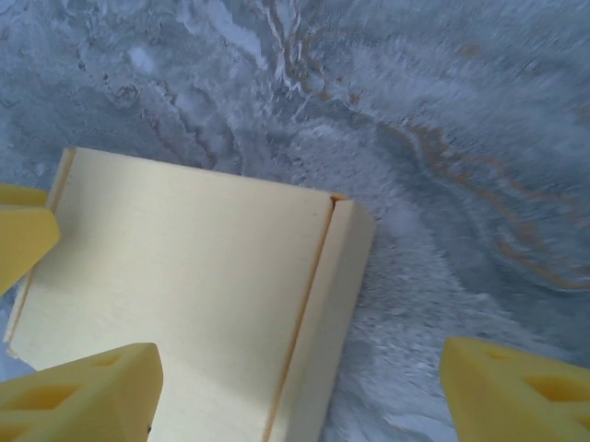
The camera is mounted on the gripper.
**Taking 270 mm as the threshold, is the spot at column 423, row 414 beyond it from the camera? Yes or no?**
no

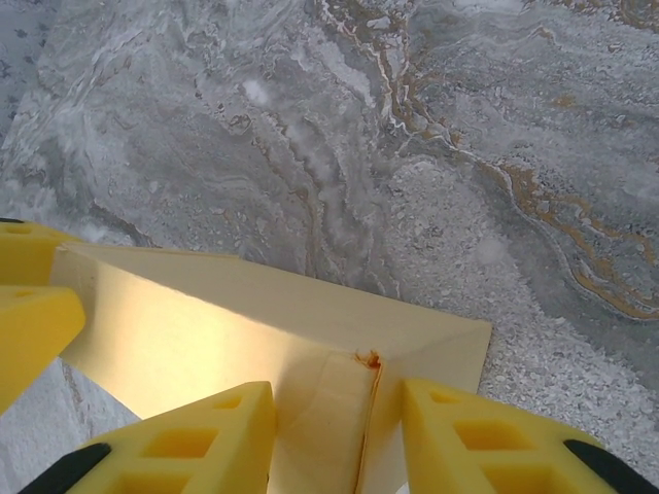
**Taking 200 mm as the threshold, is the spot at column 644, row 241 beyond it from the camera? Yes or no?**
no

